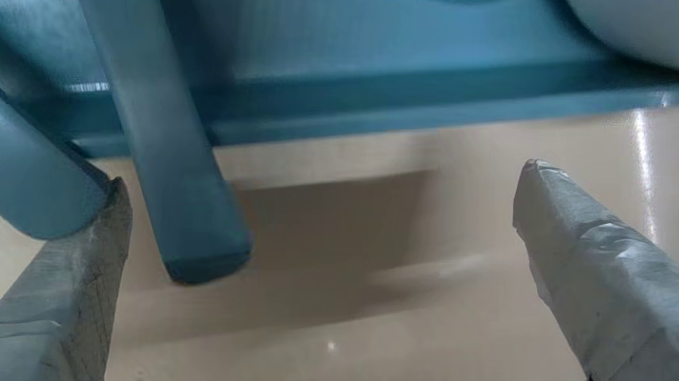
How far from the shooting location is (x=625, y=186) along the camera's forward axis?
22.0 cm

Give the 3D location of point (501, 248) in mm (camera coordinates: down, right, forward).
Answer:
(24, 65, 215)

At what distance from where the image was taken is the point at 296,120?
115mm

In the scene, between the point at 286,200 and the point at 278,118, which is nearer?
the point at 278,118

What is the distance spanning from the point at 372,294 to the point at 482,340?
63mm

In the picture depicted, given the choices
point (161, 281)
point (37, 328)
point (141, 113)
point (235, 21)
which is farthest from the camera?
point (161, 281)

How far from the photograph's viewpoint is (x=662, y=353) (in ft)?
0.26

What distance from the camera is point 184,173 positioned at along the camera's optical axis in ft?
0.34

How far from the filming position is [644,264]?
0.307 ft

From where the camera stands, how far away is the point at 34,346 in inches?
2.81

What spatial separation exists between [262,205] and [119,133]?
0.08 meters

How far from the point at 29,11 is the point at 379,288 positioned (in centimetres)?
15.1

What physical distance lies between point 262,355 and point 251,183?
0.07 meters

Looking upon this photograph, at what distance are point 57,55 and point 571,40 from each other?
0.438 feet

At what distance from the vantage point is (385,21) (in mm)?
137

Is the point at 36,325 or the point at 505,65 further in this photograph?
the point at 505,65

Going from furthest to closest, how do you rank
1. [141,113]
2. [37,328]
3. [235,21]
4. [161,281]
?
[161,281]
[235,21]
[141,113]
[37,328]

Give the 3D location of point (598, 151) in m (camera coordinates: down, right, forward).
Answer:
(-0.015, 0.099, 0.209)

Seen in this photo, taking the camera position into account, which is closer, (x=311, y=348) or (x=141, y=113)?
(x=141, y=113)

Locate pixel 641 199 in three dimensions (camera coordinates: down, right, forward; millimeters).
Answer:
(4, 124, 226)

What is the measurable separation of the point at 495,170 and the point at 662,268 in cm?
10.8

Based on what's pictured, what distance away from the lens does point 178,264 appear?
108 millimetres

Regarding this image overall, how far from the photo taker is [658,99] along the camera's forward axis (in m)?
0.14
